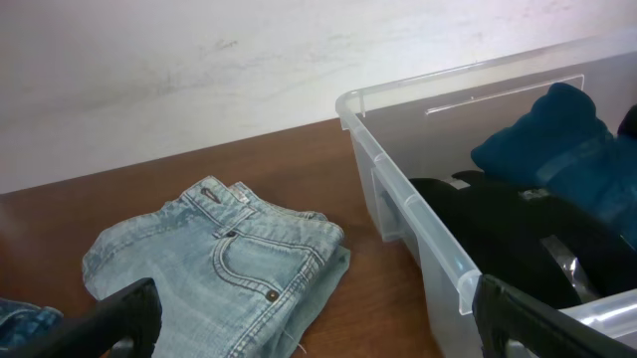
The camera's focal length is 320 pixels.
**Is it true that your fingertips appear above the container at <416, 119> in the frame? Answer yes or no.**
No

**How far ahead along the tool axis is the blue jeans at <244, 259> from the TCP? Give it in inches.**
Roughly 7 inches

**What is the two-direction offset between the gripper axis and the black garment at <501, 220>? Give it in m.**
0.14 meters right, then 0.06 meters down

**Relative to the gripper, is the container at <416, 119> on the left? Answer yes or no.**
No

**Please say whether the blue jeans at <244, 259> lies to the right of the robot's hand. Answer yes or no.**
No

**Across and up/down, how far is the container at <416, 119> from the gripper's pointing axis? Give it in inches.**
4 inches right, then 1 inch down

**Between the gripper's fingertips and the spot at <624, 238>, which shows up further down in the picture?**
The gripper's fingertips

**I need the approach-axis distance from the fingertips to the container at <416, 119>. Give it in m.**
Roughly 0.28 meters

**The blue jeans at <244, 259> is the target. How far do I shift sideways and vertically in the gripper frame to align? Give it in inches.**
3 inches left, then 5 inches down

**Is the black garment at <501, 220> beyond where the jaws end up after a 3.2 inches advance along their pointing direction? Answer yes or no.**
Yes

